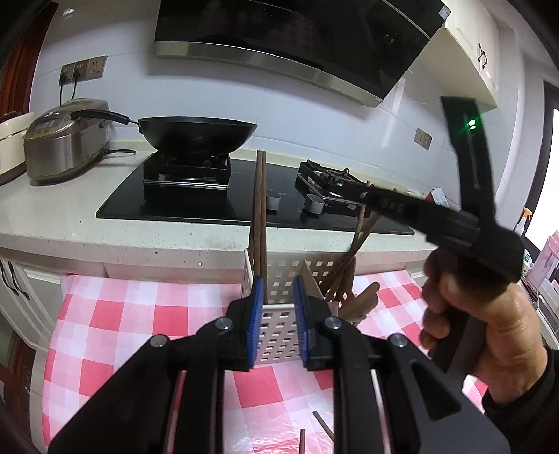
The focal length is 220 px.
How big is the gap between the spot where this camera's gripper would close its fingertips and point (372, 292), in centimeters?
16.2

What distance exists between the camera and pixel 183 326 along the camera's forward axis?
27.9 cm

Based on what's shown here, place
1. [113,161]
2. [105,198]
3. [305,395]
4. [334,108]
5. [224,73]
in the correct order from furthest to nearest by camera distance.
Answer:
1. [334,108]
2. [224,73]
3. [113,161]
4. [105,198]
5. [305,395]

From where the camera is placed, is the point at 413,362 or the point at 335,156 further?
the point at 335,156

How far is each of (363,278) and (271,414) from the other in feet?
1.231

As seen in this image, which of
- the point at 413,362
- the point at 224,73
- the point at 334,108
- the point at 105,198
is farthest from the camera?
the point at 334,108

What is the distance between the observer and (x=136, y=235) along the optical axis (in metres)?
0.281

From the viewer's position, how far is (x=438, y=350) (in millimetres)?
110

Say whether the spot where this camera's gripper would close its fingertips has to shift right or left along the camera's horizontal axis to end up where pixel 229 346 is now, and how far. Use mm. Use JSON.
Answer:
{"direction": "left", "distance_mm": 18}

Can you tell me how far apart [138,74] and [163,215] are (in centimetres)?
65.9

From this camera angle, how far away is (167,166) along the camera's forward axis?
1.410ft

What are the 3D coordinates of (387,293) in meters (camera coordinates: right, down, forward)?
(0.260, 0.151, 0.452)

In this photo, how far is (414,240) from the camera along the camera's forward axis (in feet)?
1.743

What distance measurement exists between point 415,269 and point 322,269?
0.512 m

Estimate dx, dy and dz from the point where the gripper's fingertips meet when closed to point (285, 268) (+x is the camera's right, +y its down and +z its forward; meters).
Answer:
(0.009, 0.013, 0.135)

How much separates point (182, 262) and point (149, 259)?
5.3cm

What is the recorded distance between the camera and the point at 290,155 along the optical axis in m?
0.885

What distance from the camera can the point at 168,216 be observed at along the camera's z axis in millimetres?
338

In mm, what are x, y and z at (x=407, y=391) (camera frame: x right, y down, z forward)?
(37, 46, 40)

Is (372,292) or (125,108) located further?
(125,108)

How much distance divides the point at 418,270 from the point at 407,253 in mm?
221

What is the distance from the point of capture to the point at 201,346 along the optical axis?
64 millimetres

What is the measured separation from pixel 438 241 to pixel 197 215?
1.174 ft

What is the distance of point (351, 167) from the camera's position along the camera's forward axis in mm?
998

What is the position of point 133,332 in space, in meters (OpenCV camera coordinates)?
(-0.212, 0.150, 0.238)

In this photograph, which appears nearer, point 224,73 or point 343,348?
point 343,348

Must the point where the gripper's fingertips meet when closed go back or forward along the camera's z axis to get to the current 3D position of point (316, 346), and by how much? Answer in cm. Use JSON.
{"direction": "back", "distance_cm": 6.2}
